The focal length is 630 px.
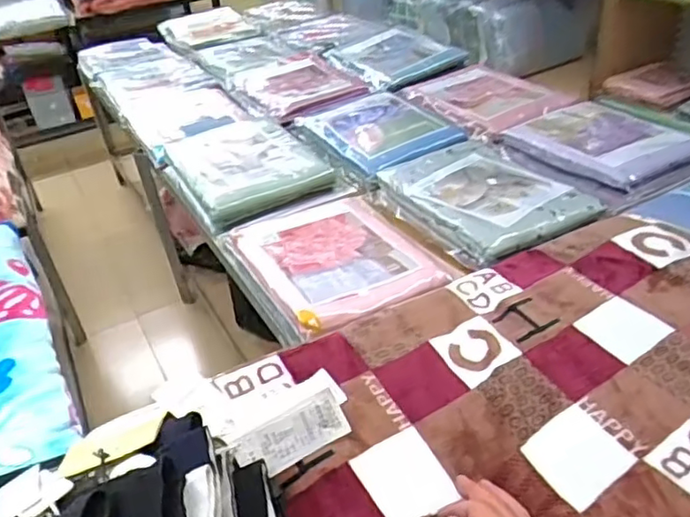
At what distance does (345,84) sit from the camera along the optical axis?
1.783 metres

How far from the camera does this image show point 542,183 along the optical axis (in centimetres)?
127.7

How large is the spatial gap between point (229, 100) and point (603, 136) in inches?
41.87

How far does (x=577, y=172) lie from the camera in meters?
1.324

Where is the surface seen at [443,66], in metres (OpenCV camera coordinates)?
(0.299, -0.580, 1.894)

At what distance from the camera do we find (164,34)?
2.602 meters

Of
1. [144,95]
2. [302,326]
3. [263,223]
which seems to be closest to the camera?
[302,326]

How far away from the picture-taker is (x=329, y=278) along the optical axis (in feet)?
3.347

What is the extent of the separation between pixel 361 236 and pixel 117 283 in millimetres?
1325

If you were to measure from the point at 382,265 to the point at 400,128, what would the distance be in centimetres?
59.5

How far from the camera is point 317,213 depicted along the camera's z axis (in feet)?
4.069

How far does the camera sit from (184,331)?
6.300 feet

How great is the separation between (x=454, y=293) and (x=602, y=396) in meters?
0.222

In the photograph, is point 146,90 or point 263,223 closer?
point 263,223

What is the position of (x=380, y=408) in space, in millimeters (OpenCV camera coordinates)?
(36, 155, 647)

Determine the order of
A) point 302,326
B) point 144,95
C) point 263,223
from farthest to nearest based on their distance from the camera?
point 144,95 → point 263,223 → point 302,326

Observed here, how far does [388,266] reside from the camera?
3.434ft

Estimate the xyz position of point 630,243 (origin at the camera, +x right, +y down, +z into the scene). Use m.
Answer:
(0.388, -0.020, 0.853)

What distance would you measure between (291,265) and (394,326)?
36.8cm

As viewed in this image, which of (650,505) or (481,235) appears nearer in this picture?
(650,505)

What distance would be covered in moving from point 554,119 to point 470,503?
1.098 meters

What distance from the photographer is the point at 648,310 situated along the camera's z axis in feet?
2.427

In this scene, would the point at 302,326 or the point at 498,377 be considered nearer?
the point at 498,377
